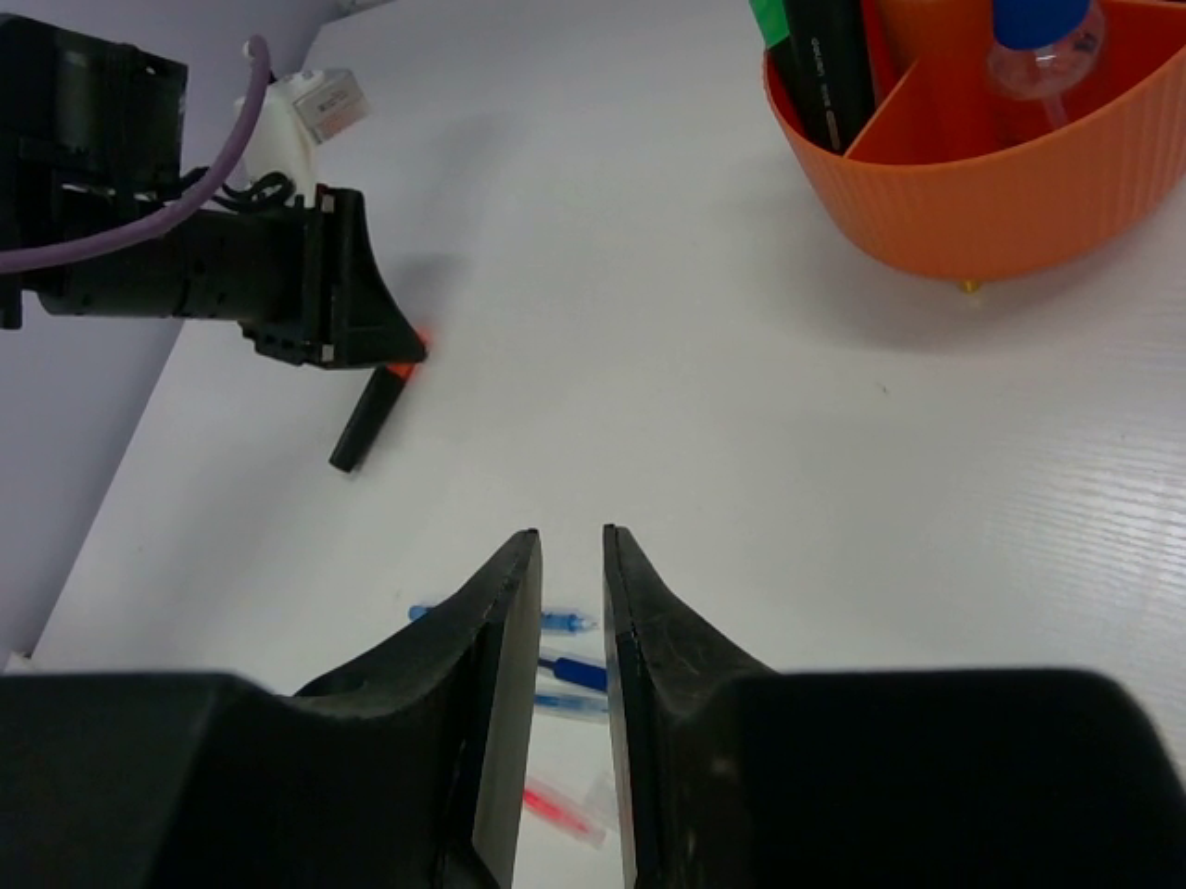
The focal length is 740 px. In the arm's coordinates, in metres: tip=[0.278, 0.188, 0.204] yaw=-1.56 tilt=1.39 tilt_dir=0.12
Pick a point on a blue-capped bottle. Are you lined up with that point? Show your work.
Blue-capped bottle: pixel (1047, 41)
Spot straight below the gripper: (832, 677)
Offset right in the image ≈ 0.121 m
Offset up in the image ≈ 0.145 m
Image right, in the arm's axes = (cos(yaw), sin(yaw)) = (cos(-1.56), sin(-1.56)) = (0.011, -1.000)
Image up, in the arm's axes = (-sin(yaw), cos(yaw)) = (1.000, 0.011)
Move = offset right * image right + offset up * image up = 0.121 * (0.011, -1.000) + 0.145 * (1.000, 0.011) = (0.146, -0.119) m
Goal = tip + move = (0.278, 0.188) + (0.146, -0.119) = (0.424, 0.069) m
Length of the move = sqrt(0.146^2 + (-0.119)^2) = 0.188 m
Lined up (within 0.02 m)? 0.188 >= 0.02, so no
